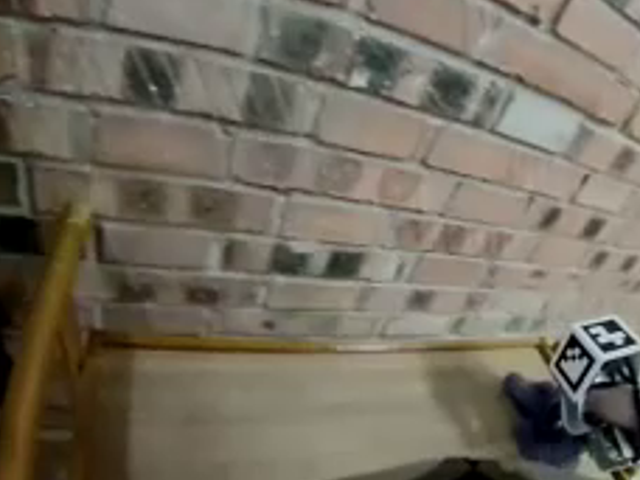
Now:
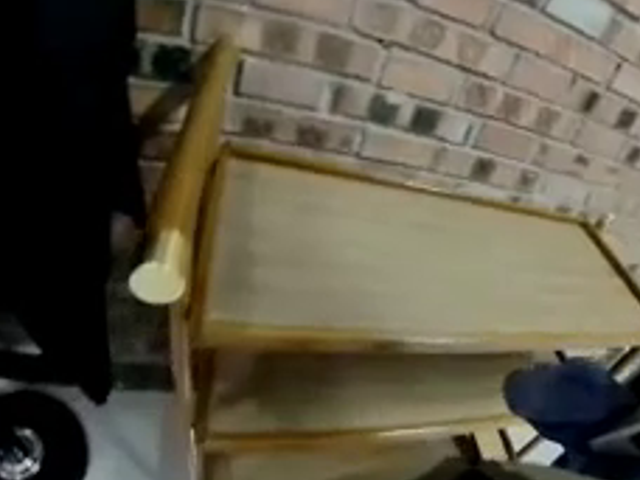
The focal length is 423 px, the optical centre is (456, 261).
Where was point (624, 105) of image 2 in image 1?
[590, 215]
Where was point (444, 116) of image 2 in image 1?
[369, 257]
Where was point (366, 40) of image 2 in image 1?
[255, 190]
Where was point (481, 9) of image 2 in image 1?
[408, 138]
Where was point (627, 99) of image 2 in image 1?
[594, 209]
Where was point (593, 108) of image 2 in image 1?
[553, 223]
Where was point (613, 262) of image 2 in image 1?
hidden
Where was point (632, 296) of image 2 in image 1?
hidden
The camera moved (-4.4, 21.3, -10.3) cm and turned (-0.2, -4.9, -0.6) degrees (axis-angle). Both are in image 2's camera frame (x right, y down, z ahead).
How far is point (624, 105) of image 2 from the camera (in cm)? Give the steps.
In image 1: (590, 215)
Lens distortion: too large to triangulate
Estimated depth ≈ 71.5 cm
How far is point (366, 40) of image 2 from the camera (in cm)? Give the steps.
In image 1: (255, 190)
Lens distortion: too large to triangulate
Estimated depth ≈ 50.7 cm
